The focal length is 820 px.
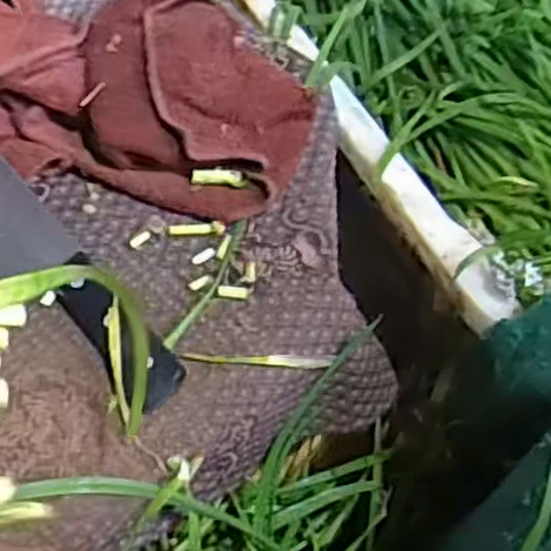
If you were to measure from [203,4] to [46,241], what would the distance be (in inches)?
6.79

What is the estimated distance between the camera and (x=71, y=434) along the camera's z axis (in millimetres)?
419

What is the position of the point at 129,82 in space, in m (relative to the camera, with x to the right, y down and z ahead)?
(-0.084, -0.111, 0.486)

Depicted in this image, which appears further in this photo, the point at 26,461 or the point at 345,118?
the point at 345,118

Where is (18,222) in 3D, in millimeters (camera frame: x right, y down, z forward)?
(-148, -30, 475)

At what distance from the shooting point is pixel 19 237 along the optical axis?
1.546 feet

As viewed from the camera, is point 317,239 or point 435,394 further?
point 435,394

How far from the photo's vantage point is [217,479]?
1.566ft

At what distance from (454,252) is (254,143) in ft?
0.432

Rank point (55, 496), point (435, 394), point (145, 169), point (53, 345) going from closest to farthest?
point (55, 496) → point (53, 345) → point (145, 169) → point (435, 394)

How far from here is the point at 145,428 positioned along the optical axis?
0.420 metres

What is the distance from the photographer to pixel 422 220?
504 millimetres

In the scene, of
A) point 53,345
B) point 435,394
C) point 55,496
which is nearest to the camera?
point 55,496

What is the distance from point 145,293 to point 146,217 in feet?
0.164

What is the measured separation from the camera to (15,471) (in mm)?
411

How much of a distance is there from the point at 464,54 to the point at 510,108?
51 millimetres

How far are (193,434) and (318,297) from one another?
102 millimetres

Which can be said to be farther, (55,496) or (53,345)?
(53,345)

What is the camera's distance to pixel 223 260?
0.465 metres

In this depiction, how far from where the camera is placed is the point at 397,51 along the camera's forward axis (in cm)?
60.3

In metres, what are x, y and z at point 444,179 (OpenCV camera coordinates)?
(0.111, -0.063, 0.551)

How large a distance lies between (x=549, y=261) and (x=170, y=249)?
22.3 centimetres

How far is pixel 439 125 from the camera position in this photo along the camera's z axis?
57.6 cm
